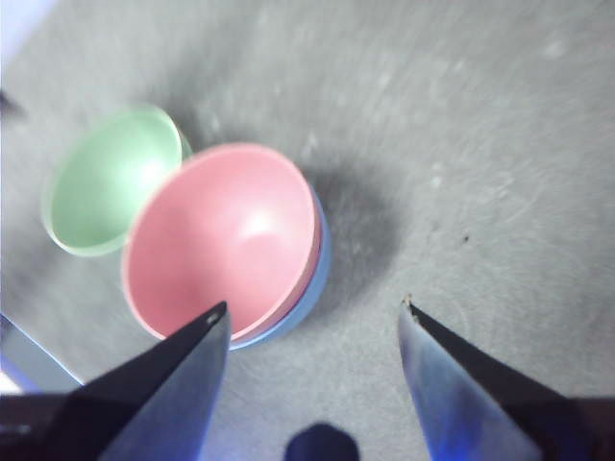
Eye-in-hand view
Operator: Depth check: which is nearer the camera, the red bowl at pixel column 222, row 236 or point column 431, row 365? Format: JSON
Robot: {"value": "point column 431, row 365"}
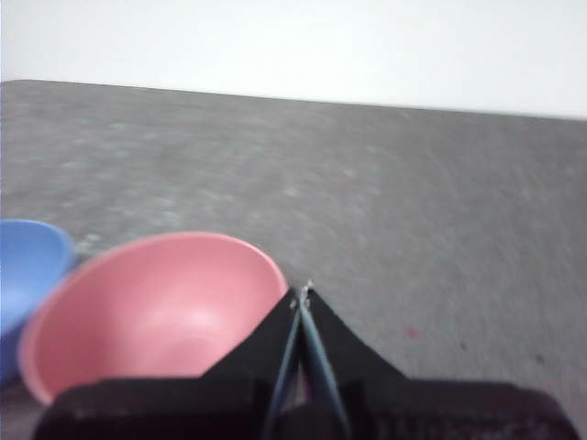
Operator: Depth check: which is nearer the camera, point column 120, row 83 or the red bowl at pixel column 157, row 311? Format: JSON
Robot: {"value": "red bowl at pixel column 157, row 311"}
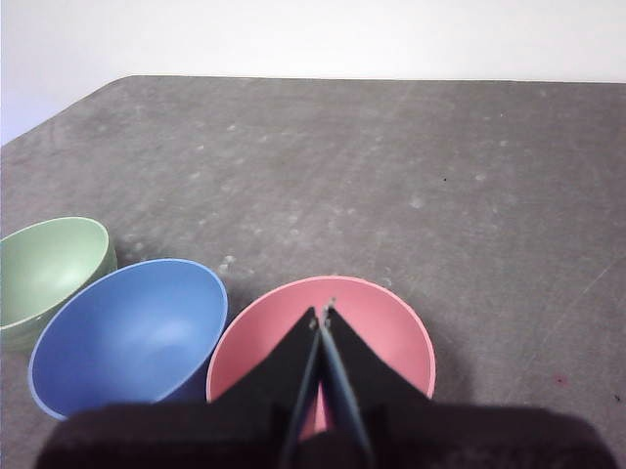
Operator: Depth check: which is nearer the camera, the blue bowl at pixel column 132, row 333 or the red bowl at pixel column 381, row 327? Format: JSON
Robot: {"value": "red bowl"}
